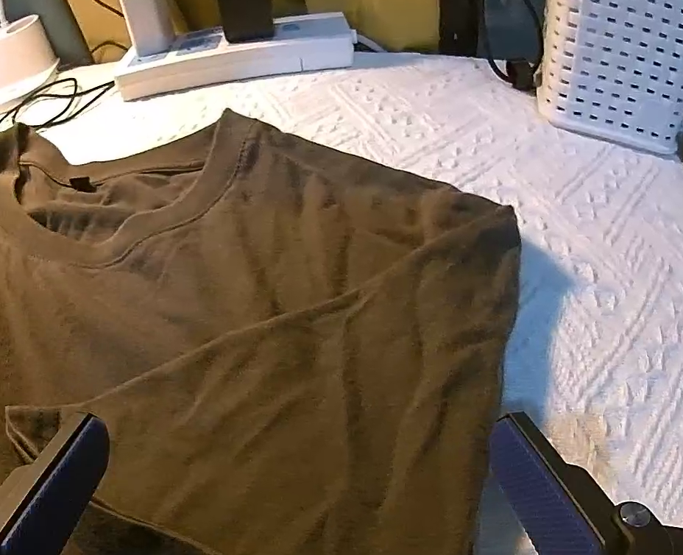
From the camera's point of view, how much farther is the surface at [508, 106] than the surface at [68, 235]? It's 6.4 cm farther away.
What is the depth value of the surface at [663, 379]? I'd say 13.9 cm.
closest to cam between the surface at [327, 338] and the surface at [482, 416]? Closer: the surface at [482, 416]
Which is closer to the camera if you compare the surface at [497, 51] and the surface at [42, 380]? Going with the surface at [42, 380].
